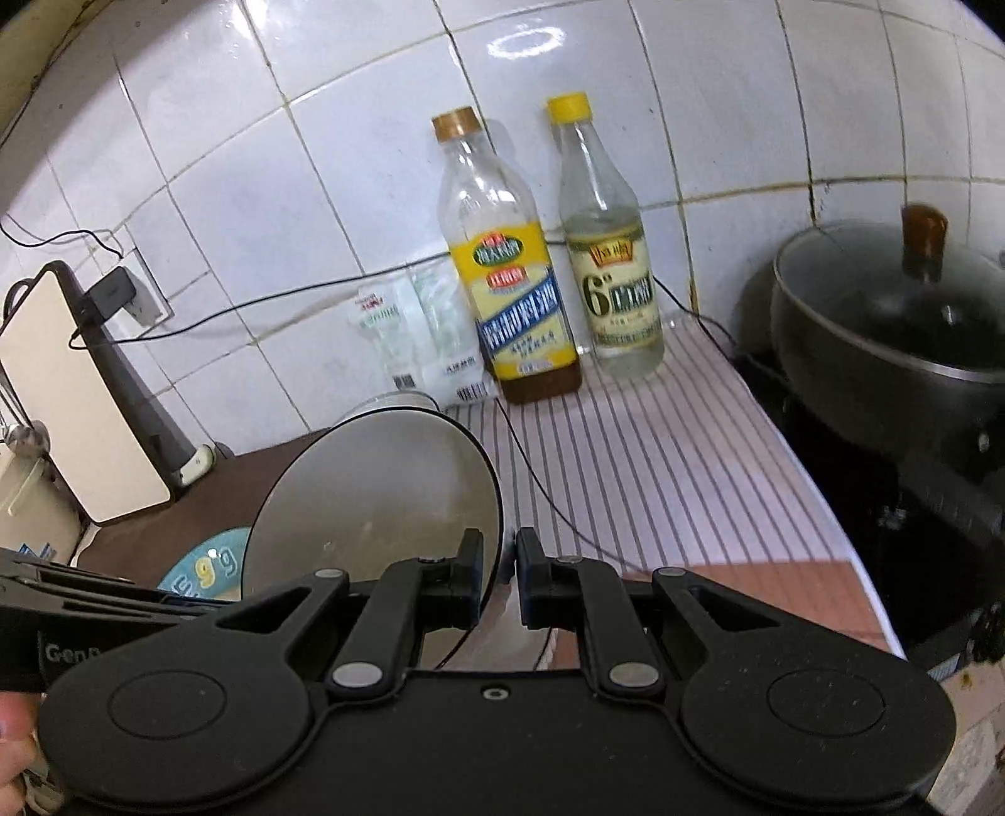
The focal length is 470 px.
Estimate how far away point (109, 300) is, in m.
0.35
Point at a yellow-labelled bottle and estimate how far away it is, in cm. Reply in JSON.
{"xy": [490, 225], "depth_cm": 33.1}
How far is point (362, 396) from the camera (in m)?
0.51
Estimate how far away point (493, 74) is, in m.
0.30
